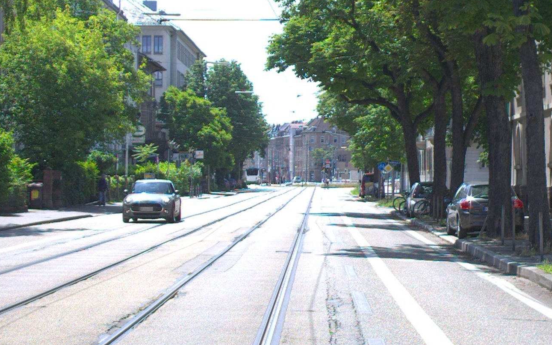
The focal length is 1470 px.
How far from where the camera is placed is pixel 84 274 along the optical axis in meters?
22.7

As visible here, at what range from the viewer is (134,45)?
7405cm

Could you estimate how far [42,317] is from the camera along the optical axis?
1571cm

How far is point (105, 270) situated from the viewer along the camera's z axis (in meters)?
23.8

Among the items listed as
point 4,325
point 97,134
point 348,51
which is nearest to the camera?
point 4,325

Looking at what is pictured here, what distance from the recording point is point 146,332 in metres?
14.4

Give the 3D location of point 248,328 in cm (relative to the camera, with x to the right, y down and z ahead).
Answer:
(-28, 157, 1489)

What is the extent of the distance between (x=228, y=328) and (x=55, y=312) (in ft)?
8.04

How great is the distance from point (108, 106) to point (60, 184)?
6185mm

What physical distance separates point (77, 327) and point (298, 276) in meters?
8.58

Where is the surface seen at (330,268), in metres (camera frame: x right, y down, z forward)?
(0.95, 1.65, 25.40)

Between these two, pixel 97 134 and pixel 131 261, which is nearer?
pixel 131 261

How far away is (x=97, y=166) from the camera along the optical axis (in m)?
68.3

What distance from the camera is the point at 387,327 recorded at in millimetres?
15236

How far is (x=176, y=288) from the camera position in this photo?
19.9 m

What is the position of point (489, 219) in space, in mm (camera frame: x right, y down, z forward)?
(5591, 1229, 38145)

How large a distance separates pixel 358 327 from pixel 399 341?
146cm

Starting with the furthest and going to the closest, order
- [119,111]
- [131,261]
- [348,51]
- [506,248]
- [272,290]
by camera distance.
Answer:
1. [119,111]
2. [348,51]
3. [506,248]
4. [131,261]
5. [272,290]

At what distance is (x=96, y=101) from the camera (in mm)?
67758

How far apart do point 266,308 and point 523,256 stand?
1163 centimetres

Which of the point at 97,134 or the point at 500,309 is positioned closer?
the point at 500,309

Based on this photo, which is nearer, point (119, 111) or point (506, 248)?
point (506, 248)

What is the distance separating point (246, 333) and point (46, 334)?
6.36ft
